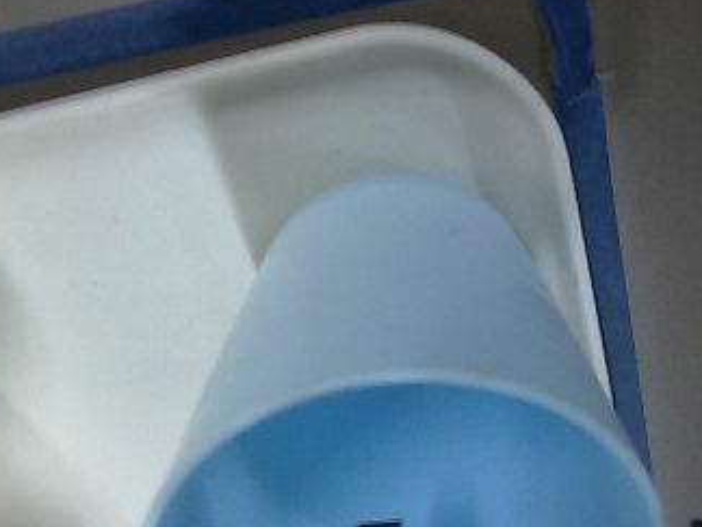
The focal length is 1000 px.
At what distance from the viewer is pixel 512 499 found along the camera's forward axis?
18.5 cm

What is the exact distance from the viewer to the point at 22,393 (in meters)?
0.23

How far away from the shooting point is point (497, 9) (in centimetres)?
19.0

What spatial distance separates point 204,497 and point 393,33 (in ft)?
0.29

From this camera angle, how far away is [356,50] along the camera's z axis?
0.19m

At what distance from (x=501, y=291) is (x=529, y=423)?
4.3cm

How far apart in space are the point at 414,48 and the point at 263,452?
0.260 feet

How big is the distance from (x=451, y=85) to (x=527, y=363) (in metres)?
0.07

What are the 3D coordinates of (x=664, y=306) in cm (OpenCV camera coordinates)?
(7.2, 1.0, 22.5)

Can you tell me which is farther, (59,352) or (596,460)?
(59,352)

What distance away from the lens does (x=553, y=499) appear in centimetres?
17.5

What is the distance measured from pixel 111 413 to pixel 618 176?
0.410 ft

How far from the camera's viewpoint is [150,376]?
23.1cm

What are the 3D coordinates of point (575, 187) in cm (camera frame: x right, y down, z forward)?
(4.8, -1.6, 20.9)

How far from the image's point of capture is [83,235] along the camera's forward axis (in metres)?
0.21

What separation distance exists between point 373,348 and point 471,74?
0.253 ft

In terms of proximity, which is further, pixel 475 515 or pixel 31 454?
pixel 31 454

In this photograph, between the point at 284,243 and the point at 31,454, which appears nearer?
the point at 284,243

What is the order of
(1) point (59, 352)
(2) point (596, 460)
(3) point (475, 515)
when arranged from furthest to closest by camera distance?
1. (1) point (59, 352)
2. (3) point (475, 515)
3. (2) point (596, 460)

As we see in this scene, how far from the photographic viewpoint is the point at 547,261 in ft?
0.70

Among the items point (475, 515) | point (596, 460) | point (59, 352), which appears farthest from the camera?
point (59, 352)

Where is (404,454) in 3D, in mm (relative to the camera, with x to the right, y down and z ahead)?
(11, 38, 203)

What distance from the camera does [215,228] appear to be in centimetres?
21.2
